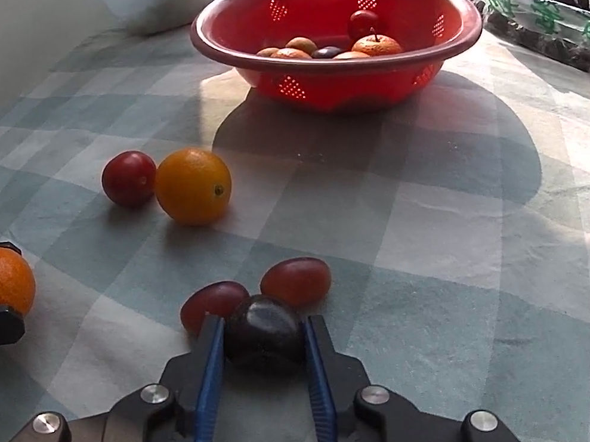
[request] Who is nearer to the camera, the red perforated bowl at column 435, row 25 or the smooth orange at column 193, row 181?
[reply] The smooth orange.
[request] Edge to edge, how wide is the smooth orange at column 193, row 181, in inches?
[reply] Approximately 1.4 in.
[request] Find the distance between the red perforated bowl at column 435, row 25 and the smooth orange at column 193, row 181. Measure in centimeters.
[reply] Approximately 21.9 cm.
